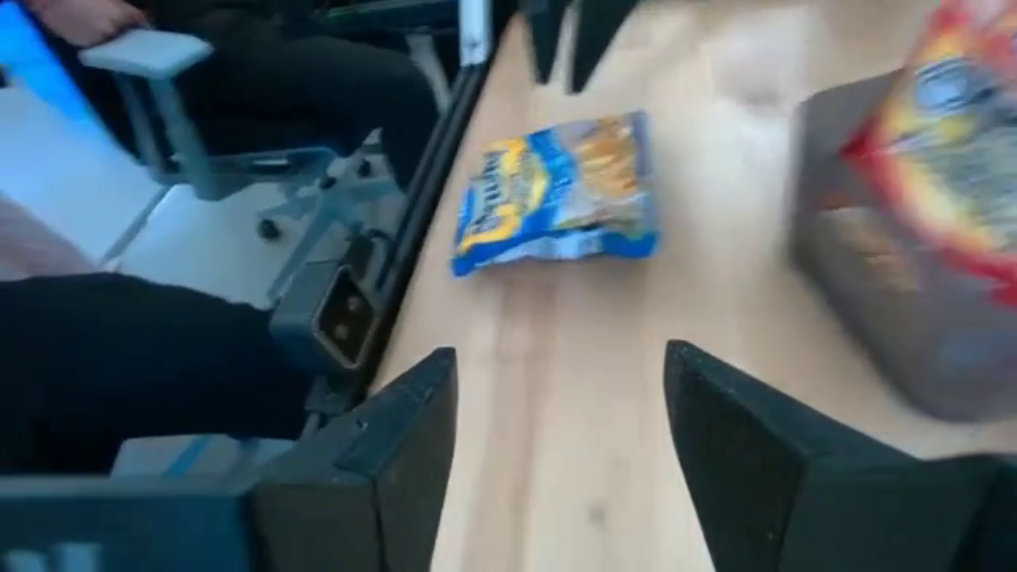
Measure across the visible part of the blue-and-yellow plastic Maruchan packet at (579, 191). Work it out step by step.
Physical size ≈ 11.6 cm
Opposite edges: (462, 203), (650, 184)
Apparent size = √((650 − 462)² + (203 − 184)²) = 189 px
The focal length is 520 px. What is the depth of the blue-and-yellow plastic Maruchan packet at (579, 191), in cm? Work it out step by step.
Distance = focal length × physical size / apparent size = 520 × 11.6 / 189 = 31.9 cm
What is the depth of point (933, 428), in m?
0.206
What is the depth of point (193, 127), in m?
1.017
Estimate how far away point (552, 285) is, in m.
0.296
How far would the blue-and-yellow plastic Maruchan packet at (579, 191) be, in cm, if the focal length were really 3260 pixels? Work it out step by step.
Distance = focal length × physical size / apparent size = 3260 × 11.6 / 189 = 200.1 cm
